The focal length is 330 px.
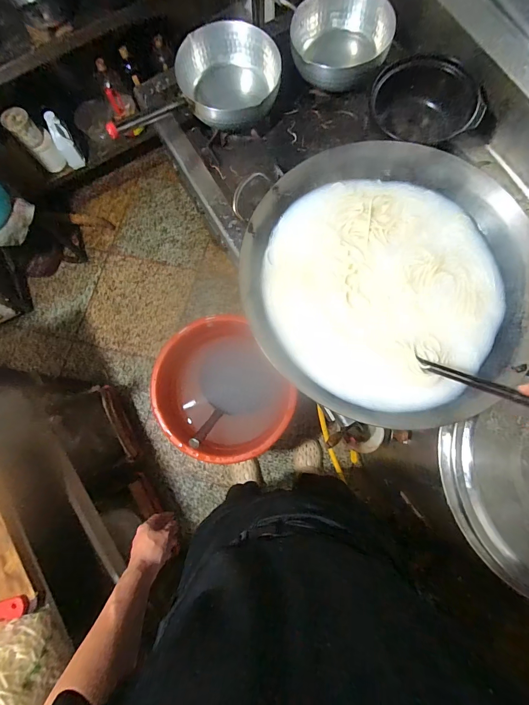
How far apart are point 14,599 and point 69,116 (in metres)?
1.63

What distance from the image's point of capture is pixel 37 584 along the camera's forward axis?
0.67 metres

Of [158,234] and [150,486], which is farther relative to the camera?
[158,234]

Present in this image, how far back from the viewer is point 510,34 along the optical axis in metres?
0.68

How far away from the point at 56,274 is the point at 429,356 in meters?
1.64

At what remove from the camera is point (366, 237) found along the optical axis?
62.9 centimetres

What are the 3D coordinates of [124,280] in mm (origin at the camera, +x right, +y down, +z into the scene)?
(-664, -341, 1543)

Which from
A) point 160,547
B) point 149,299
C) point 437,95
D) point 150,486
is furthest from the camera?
point 149,299

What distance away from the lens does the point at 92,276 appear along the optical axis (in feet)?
5.11

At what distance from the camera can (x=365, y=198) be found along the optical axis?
2.131 feet

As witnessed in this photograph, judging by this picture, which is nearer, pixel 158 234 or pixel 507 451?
pixel 507 451

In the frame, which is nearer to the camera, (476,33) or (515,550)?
(515,550)

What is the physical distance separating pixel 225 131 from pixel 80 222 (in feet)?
3.52

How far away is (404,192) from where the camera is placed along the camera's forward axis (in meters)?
0.66

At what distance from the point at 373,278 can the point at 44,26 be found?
4.559ft

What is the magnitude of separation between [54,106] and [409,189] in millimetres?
1422

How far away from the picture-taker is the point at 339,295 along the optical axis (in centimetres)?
61.0

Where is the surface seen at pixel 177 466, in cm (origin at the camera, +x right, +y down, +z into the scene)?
(-37.7, 49.4, 140.8)

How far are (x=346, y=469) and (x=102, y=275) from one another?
4.670 ft

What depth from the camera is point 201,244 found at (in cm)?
157.1

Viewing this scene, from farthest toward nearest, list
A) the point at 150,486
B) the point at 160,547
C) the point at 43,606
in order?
the point at 150,486 > the point at 43,606 > the point at 160,547

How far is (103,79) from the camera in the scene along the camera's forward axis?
50.69 inches

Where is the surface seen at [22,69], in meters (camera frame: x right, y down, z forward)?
(-0.852, -0.995, 1.143)
